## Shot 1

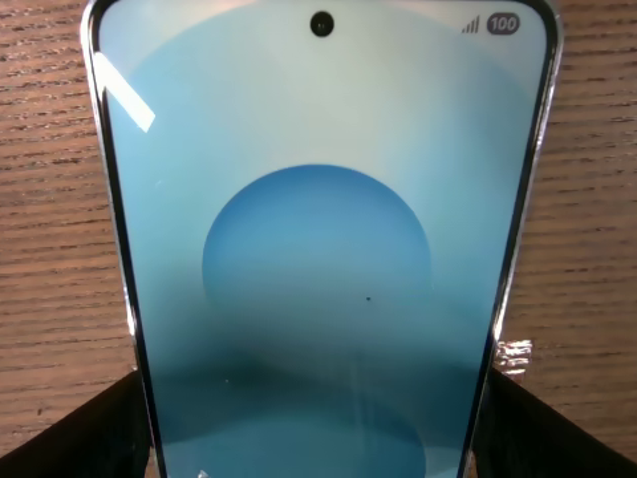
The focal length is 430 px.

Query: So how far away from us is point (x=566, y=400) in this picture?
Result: 104 mm
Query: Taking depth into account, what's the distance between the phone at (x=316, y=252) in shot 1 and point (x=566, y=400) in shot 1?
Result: 76 mm
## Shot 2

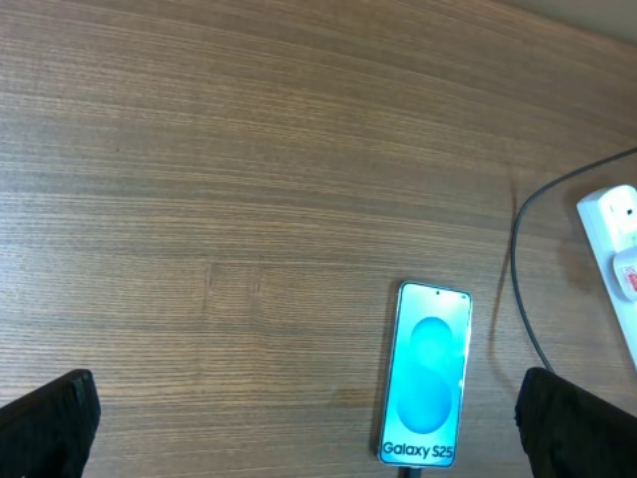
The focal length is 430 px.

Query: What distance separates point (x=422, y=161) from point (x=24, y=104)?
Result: 316 mm
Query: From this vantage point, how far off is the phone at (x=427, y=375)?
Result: 359 mm
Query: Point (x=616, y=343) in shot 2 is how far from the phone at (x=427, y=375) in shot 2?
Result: 229 mm
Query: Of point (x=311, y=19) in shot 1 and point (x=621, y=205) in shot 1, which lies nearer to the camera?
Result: point (x=311, y=19) in shot 1
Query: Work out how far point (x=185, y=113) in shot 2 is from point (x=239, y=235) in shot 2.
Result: 103 mm
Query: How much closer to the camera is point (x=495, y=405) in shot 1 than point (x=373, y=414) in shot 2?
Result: 269 mm
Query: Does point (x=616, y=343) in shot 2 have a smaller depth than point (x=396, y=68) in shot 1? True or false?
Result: false
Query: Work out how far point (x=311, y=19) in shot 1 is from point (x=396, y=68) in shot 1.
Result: 15 mm
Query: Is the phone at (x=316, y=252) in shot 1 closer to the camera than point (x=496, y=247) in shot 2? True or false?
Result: true
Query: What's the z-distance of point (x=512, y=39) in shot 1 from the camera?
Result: 65 mm
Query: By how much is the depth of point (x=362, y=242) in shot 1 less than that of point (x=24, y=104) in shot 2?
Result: 218 mm
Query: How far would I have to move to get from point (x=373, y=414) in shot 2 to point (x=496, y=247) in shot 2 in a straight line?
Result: 191 mm
